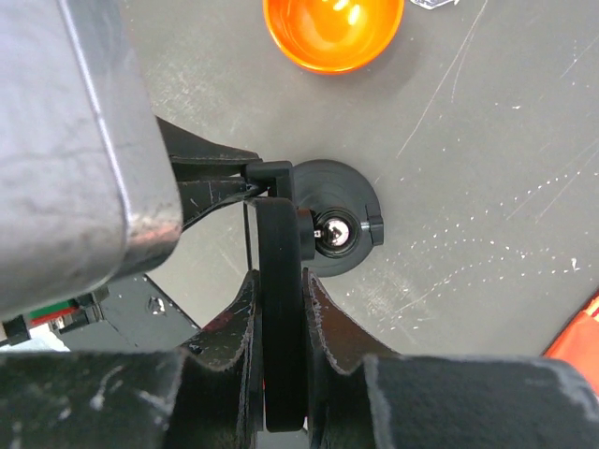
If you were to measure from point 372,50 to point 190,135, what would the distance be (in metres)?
0.218

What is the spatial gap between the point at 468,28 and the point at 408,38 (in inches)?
2.20

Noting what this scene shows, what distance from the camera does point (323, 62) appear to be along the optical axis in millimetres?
319

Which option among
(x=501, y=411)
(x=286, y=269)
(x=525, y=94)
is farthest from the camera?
(x=525, y=94)

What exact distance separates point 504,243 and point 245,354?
1.162 feet

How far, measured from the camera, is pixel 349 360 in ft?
0.220

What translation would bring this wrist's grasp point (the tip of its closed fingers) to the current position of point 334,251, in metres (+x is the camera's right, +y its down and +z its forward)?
(0.037, 0.002, 0.194)

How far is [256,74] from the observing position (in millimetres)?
354

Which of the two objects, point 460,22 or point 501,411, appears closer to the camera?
point 501,411

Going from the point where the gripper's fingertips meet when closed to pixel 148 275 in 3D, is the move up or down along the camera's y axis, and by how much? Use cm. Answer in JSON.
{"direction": "down", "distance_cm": 2.9}

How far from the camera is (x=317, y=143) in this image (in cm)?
35.7

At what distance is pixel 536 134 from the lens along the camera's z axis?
0.344 m

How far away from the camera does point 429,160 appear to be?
352 mm

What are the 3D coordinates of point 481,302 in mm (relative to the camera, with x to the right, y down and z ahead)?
(180, 74, 361)

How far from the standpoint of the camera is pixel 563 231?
1.149 ft

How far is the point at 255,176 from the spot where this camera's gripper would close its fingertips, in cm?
4.9

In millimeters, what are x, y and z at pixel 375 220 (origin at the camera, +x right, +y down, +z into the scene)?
(72, -7, 344)

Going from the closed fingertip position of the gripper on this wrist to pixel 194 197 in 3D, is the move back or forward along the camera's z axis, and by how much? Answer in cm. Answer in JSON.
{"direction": "back", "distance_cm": 2.2}

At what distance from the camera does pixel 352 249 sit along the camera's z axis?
346 mm

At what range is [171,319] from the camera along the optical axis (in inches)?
14.91

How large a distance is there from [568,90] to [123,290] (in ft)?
1.566

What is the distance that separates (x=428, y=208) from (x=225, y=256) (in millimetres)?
207

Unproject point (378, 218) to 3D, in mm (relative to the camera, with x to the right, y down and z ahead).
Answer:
(74, -9, 345)

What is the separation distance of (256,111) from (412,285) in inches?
9.04

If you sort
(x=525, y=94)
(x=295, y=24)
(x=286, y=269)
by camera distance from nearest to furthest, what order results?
1. (x=286, y=269)
2. (x=295, y=24)
3. (x=525, y=94)

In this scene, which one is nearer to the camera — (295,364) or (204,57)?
(295,364)

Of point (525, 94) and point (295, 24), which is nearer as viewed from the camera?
point (295, 24)
